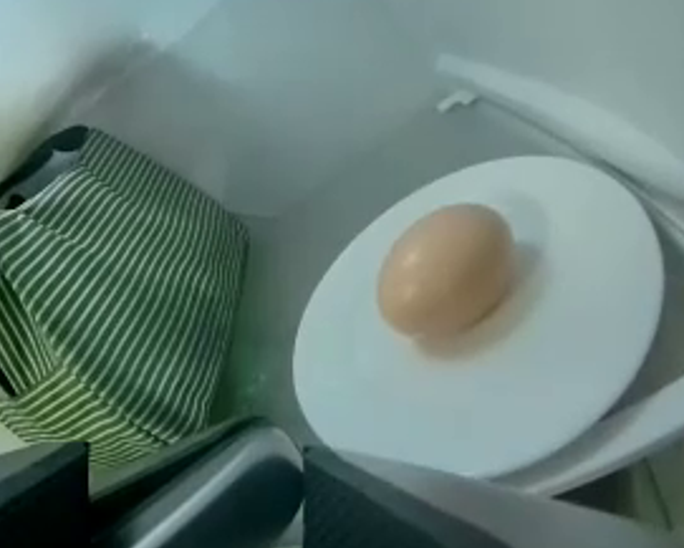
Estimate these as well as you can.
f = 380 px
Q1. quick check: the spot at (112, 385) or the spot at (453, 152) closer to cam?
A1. spot at (112, 385)

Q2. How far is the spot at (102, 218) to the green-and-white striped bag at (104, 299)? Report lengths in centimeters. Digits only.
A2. 6.0

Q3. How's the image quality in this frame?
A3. Soft, slightly blurry, greenish tint

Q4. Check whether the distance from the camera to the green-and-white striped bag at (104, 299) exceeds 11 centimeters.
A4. Yes

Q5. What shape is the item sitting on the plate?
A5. It's a smooth oval, slightly narrower toward one end.

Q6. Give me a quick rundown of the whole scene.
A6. A brown egg sits on a round white plate on a pale surface, with a green-and-white striped fabric item to the left. Dark gripper parts show along the bottom edge, and there are white pieces around the plate on the right.

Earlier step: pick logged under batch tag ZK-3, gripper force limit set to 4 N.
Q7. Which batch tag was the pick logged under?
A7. ZK-3

